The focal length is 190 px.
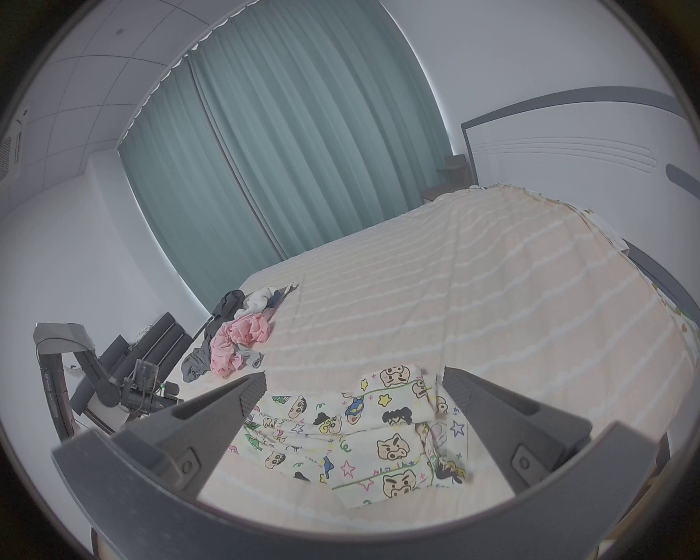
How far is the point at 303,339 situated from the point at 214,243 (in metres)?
1.89

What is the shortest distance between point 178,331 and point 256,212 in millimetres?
1807

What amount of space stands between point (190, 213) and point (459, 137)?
101.03 inches

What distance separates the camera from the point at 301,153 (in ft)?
4.32

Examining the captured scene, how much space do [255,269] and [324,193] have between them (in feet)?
3.60

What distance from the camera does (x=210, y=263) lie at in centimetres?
190.6

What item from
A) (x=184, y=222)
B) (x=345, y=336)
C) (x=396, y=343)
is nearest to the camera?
(x=396, y=343)

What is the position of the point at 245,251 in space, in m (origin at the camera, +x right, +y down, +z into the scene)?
(-1.077, -0.298, 1.799)

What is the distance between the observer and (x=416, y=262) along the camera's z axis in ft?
2.15

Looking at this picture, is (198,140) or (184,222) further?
(184,222)

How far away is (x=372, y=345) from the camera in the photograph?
437 millimetres

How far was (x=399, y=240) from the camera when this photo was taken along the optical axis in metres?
0.89

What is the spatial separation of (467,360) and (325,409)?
0.28 meters

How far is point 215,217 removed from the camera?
5.300ft

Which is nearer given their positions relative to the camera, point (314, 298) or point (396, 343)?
point (396, 343)

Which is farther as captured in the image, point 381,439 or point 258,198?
point 258,198

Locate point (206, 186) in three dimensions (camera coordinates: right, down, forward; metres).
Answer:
(-1.398, -0.910, 1.451)

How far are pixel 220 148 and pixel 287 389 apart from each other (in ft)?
6.45

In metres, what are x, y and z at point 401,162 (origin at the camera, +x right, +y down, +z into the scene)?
(0.419, -0.952, 1.345)

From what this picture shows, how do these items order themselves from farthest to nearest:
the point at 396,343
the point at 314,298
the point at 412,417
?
the point at 314,298 → the point at 396,343 → the point at 412,417

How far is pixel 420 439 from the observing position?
8.78 inches

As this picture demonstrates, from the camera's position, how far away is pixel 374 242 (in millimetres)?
1004

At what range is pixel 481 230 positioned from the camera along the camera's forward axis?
1.738 feet
